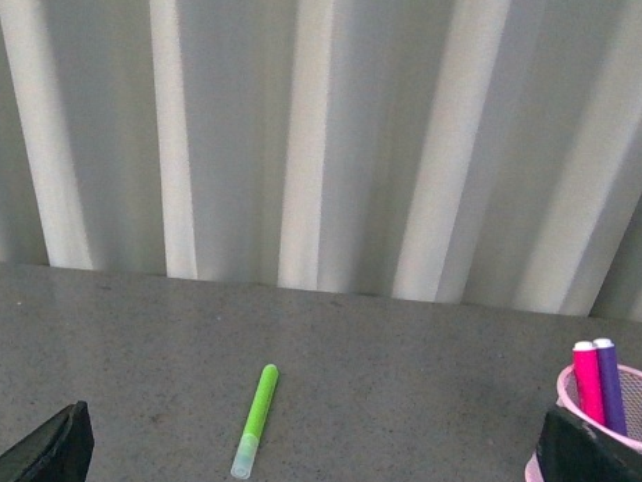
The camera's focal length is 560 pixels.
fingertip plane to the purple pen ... 23.4 centimetres
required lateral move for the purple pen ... right
